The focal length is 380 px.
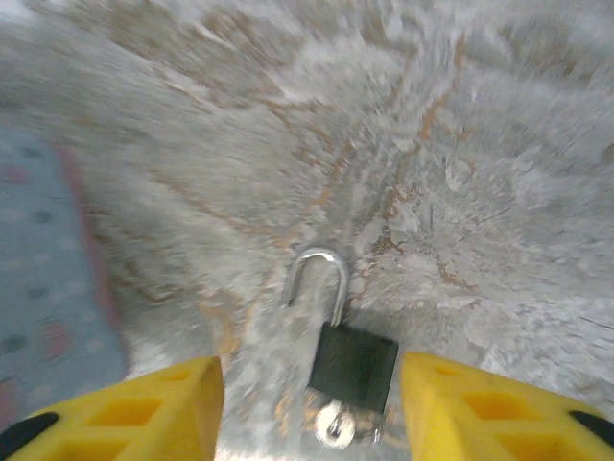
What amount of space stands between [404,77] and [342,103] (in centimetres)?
2.8

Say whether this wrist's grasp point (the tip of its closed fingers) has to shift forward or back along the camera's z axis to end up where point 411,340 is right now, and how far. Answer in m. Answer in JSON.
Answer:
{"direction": "forward", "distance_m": 0.063}

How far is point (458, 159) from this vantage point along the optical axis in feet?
0.510

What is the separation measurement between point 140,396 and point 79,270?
0.115 metres

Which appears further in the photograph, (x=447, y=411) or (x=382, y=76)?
(x=382, y=76)

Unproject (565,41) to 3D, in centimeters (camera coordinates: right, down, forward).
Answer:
(10.4, -7.6, 15.0)

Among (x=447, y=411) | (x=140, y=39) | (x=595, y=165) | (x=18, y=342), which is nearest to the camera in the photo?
(x=447, y=411)

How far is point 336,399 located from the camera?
153mm

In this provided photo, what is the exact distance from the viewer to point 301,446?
0.163 m

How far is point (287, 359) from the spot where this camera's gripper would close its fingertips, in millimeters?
75

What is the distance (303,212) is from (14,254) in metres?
0.111

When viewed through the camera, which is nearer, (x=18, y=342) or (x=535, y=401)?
(x=535, y=401)

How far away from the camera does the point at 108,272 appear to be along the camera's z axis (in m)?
0.179

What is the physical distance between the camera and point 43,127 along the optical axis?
7.35 inches

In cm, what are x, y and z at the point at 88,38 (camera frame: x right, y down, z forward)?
(-10.9, -9.5, 18.4)

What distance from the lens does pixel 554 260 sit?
0.487ft

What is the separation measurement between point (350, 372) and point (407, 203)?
0.073 meters

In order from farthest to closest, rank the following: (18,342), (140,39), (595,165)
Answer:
(140,39)
(595,165)
(18,342)

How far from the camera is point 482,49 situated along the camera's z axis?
155mm

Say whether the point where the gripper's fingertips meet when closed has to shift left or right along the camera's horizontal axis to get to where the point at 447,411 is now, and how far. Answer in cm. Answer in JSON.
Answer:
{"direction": "right", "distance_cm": 2.3}

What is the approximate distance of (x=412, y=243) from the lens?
0.517 ft

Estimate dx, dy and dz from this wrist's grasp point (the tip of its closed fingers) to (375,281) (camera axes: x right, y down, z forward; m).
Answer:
(0.027, -0.014, 0.066)

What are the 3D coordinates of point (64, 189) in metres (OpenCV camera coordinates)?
(-0.113, -0.019, 0.172)

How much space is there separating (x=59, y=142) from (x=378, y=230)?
16.2 centimetres

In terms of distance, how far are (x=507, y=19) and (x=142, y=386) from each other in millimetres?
183

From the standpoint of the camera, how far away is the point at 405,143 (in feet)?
0.521

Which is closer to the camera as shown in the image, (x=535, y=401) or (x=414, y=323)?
(x=535, y=401)
